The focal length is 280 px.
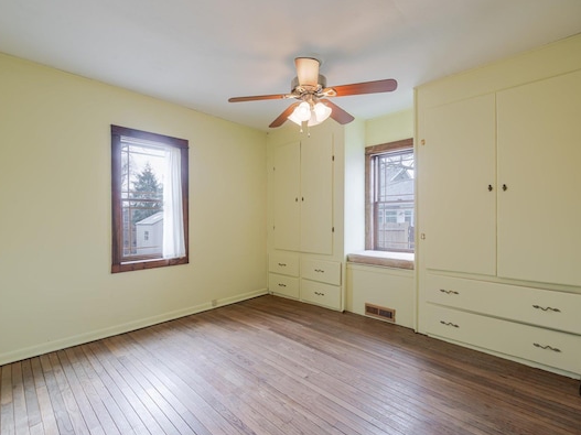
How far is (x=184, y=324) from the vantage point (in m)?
3.03

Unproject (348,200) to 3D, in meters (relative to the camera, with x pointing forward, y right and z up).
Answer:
(3.64, 0.73, 0.22)

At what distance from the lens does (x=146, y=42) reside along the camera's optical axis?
2013 millimetres

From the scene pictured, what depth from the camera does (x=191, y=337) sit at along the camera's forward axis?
270cm

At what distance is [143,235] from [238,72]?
79.5 inches

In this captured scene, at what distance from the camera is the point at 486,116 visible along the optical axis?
2571 millimetres

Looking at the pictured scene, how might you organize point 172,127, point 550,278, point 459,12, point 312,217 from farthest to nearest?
1. point 312,217
2. point 172,127
3. point 550,278
4. point 459,12

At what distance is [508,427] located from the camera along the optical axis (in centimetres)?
169

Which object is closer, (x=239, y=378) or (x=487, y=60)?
(x=239, y=378)

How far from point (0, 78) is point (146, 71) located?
1.12 meters

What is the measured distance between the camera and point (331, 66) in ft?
8.06

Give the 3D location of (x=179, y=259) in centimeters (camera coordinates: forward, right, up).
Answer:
(324, -136, -50)

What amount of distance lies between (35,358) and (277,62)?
326 centimetres

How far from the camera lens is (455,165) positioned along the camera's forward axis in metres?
2.74

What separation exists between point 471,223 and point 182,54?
290cm

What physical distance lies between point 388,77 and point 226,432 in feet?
10.0

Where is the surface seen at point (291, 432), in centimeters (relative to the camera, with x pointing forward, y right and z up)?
(157, 0, -120)

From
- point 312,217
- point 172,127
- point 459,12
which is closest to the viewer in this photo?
point 459,12

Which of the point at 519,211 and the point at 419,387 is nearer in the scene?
the point at 419,387

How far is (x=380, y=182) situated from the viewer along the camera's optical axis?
12.8 feet

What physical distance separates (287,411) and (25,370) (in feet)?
6.79

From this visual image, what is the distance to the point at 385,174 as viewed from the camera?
386cm

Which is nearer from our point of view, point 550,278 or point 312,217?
point 550,278
